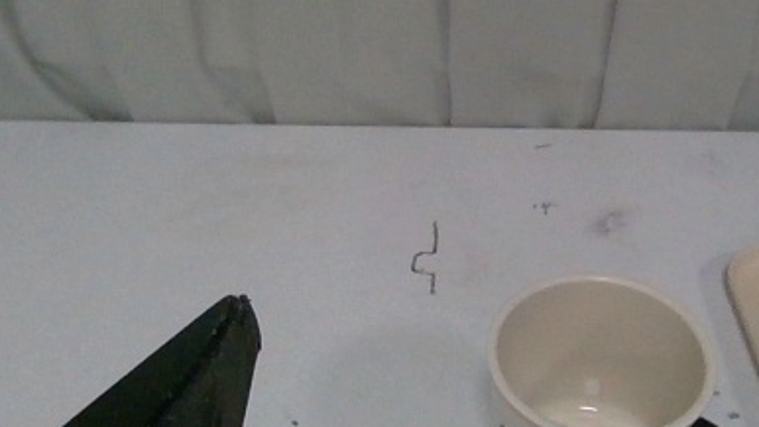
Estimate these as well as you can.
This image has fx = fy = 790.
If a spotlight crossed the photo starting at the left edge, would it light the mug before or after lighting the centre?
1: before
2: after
2

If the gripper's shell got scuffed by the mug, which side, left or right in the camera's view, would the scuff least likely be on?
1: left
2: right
1

